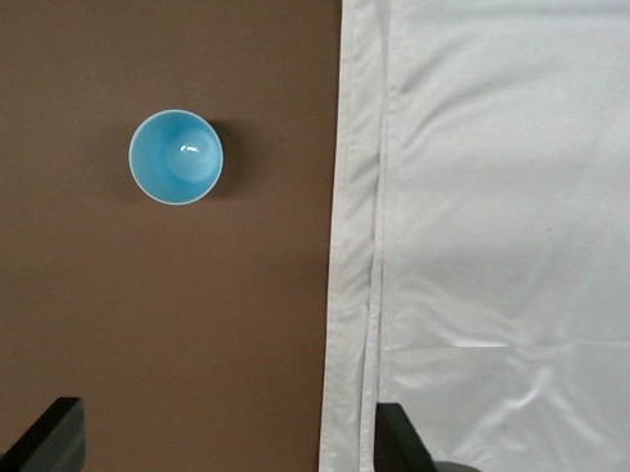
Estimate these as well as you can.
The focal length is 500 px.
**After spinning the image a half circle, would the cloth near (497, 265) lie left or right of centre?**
left

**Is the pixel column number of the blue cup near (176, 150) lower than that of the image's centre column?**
yes

